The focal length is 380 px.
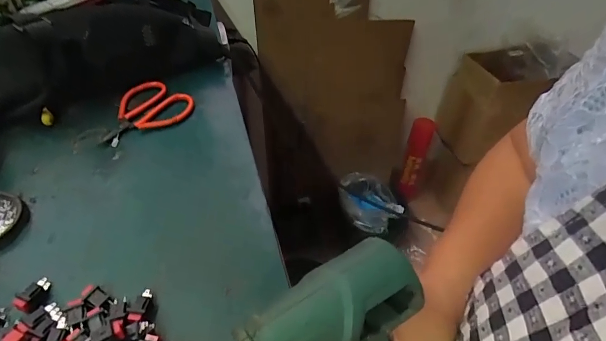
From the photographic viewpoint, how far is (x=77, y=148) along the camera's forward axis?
0.41 m

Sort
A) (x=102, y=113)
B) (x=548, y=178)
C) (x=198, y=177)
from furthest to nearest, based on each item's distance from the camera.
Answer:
(x=102, y=113), (x=198, y=177), (x=548, y=178)

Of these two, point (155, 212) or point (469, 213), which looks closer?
point (469, 213)

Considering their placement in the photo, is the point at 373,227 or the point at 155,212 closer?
the point at 155,212

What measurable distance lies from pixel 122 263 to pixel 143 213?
0.05 meters

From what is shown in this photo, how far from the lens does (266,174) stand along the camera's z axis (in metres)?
1.02

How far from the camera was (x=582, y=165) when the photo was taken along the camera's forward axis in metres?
0.18

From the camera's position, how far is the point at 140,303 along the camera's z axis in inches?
11.04

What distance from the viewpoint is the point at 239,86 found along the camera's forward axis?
83.0 cm

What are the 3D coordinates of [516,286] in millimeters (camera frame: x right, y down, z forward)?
(101, 55, 178)

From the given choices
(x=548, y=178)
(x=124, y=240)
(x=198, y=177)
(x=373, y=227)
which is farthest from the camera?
(x=373, y=227)

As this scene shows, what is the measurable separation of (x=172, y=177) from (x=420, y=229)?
89.7 centimetres

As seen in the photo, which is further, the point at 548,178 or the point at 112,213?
the point at 112,213

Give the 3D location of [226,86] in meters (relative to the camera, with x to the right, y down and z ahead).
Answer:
(-0.100, -0.109, 0.491)

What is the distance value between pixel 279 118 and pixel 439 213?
61.6cm

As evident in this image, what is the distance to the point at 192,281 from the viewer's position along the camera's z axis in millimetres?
308

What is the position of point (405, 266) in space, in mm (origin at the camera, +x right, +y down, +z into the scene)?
(49, 46, 179)

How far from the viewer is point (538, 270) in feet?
0.56

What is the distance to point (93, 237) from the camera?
0.34m

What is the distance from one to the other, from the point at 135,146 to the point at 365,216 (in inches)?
27.98

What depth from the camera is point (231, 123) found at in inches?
17.44

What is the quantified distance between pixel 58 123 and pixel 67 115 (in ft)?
0.06

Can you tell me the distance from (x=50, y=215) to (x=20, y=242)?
3.1cm
